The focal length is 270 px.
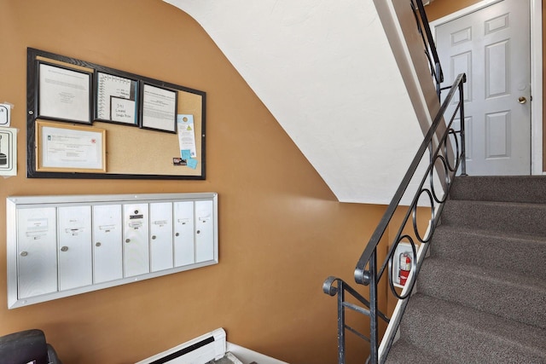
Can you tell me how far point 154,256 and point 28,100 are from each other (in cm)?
86

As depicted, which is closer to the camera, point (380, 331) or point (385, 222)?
point (385, 222)

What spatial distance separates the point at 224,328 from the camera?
1720mm

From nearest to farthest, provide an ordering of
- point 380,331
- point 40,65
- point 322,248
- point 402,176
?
1. point 40,65
2. point 402,176
3. point 322,248
4. point 380,331

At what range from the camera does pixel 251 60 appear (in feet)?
5.62

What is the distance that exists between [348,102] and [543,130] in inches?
78.9

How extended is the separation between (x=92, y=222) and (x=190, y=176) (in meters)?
0.52

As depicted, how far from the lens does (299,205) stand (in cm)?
222

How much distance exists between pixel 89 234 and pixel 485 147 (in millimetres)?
3358

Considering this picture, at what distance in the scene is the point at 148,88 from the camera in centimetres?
141

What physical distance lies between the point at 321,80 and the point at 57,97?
1.31m

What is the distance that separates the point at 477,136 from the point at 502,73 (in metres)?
0.61

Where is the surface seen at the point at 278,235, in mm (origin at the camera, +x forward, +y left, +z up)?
(2064, -42, -404)

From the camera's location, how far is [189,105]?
1.57 meters

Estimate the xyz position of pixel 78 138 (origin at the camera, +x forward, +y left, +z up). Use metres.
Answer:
(1.21, 0.86, 0.19)

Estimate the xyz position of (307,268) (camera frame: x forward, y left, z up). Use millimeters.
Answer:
(2293, -289, -727)

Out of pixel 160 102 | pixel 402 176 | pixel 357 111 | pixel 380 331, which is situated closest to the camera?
pixel 160 102

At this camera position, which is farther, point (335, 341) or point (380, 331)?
point (380, 331)

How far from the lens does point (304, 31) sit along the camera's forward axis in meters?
1.43

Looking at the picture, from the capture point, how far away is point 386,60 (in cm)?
138

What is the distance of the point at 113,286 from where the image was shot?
1.29m

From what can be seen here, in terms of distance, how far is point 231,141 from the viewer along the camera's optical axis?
1.77 m

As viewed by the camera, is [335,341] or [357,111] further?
[335,341]
